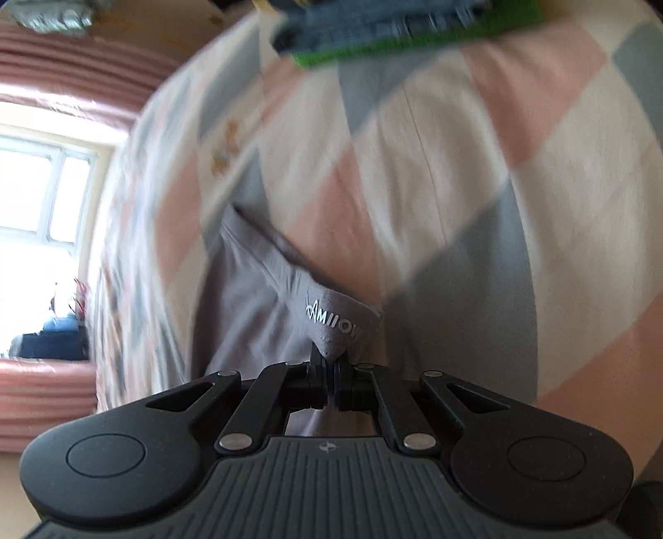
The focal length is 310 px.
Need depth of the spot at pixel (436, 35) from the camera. Somewhere near 18.3 cm.
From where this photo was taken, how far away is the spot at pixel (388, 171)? Approximately 21.6 cm.
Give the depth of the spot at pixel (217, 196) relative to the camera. It's roughly 36.0 cm from the lens.
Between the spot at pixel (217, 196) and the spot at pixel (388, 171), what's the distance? The distance is about 23.3 cm.
